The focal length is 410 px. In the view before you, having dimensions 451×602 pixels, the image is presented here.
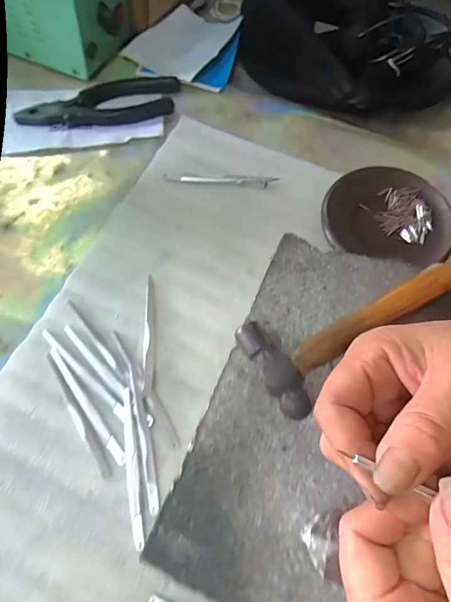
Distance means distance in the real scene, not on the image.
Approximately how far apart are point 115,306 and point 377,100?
328 mm

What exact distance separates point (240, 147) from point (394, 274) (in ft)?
0.678

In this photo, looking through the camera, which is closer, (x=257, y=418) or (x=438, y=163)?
(x=257, y=418)

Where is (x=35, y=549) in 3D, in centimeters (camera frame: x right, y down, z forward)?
(-12.3, 16.0, 26.5)

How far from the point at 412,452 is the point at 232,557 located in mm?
123

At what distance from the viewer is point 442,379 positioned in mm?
174

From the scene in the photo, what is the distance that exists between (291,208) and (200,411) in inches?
7.88

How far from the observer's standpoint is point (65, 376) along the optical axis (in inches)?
12.29

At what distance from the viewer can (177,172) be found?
0.397 meters

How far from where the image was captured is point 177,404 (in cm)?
30.4

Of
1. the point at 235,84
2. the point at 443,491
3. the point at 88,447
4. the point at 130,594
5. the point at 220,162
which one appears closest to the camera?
the point at 443,491

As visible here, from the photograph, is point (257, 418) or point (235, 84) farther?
point (235, 84)

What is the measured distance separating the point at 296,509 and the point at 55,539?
15.9cm

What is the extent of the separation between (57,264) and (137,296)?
0.081 meters

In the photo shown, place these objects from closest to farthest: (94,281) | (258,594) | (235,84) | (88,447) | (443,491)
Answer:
(443,491) → (258,594) → (88,447) → (94,281) → (235,84)

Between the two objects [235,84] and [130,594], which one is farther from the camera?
[235,84]

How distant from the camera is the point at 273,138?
422mm

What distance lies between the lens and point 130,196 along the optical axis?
0.382 metres

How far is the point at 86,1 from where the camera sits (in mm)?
403

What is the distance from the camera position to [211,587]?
0.215 m

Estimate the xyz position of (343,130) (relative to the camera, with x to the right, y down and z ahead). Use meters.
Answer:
(0.126, -0.181, 0.437)

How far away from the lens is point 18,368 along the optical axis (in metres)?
0.311

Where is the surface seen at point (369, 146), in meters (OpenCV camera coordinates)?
(0.148, -0.159, 0.421)
